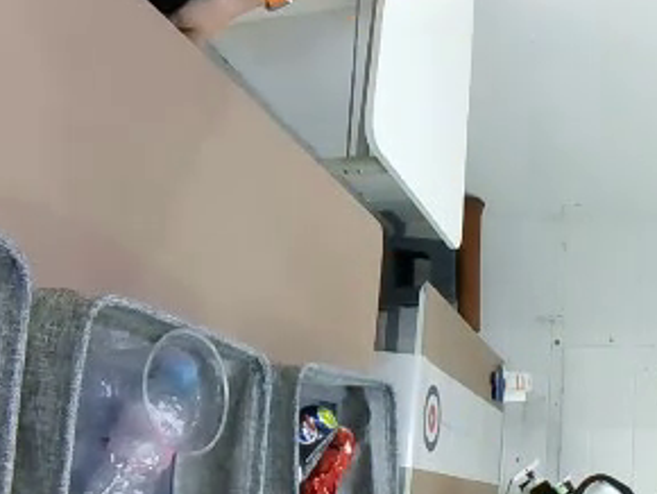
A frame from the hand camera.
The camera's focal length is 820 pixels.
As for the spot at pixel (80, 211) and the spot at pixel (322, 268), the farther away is the spot at pixel (322, 268).
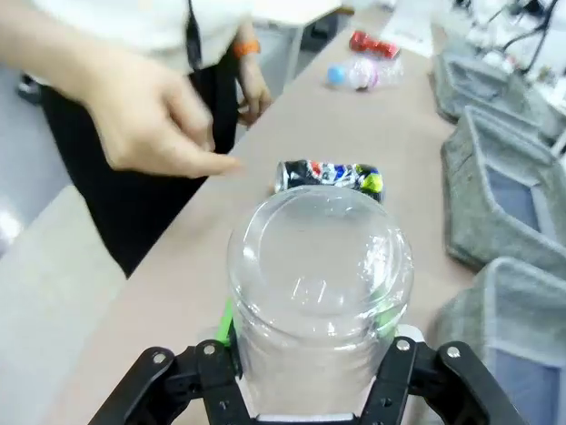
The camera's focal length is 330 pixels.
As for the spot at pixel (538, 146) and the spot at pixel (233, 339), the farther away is the spot at pixel (538, 146).
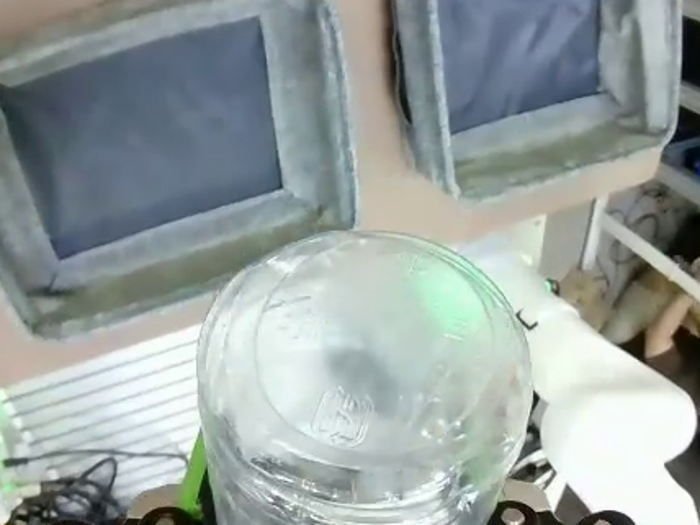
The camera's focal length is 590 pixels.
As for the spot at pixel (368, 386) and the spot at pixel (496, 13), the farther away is the spot at pixel (496, 13).
